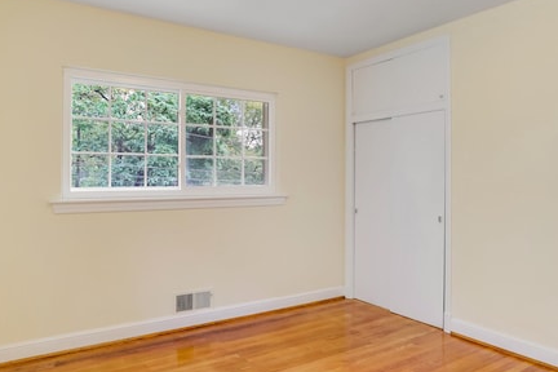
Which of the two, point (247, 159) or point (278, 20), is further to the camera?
point (247, 159)

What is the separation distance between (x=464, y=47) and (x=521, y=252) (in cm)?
164

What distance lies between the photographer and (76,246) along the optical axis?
10.8 ft

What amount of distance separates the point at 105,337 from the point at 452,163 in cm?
302

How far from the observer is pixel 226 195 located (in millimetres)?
3861

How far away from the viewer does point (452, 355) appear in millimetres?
2970

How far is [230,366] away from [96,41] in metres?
2.54

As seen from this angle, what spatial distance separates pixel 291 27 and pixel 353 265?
2445 mm

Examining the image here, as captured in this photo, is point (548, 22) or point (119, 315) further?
point (119, 315)

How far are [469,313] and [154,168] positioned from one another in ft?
9.12

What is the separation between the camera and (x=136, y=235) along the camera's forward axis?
3484 millimetres

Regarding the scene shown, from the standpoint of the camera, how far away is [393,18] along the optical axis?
10.9 ft

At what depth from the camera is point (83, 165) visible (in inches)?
132

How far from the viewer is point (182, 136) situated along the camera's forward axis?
3692mm

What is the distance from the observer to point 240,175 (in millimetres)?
4012

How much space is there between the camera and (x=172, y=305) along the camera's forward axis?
3.63 m

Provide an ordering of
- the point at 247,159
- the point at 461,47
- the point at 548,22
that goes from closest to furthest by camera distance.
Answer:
the point at 548,22, the point at 461,47, the point at 247,159

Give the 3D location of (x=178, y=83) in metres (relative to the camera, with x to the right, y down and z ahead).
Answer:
(-0.82, -0.86, 3.66)

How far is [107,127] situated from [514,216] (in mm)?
3111

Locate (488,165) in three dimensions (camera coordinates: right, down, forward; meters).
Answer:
(1.60, -0.15, 3.12)

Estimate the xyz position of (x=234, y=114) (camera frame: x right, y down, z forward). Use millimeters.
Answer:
(-399, -660, 3975)

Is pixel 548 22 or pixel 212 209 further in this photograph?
pixel 212 209

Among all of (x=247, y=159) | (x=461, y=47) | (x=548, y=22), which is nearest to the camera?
(x=548, y=22)
